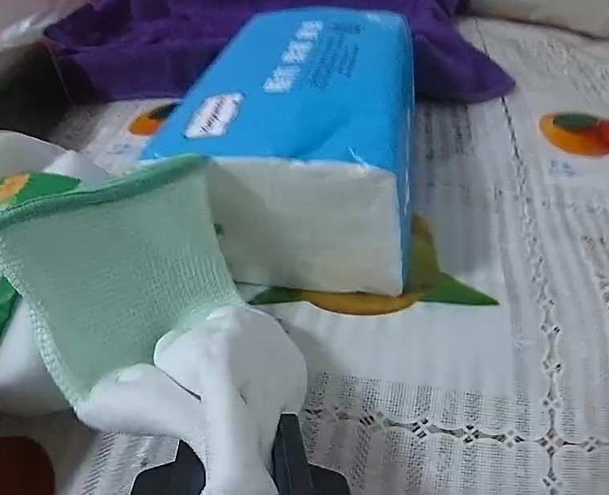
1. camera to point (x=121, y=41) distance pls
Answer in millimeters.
427mm
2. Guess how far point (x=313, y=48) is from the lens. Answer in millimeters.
200mm
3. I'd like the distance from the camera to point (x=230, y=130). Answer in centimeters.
15.8cm
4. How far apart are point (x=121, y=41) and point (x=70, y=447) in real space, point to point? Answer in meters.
0.405m
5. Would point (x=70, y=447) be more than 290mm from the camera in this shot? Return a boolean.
false
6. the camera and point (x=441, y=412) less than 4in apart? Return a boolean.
false
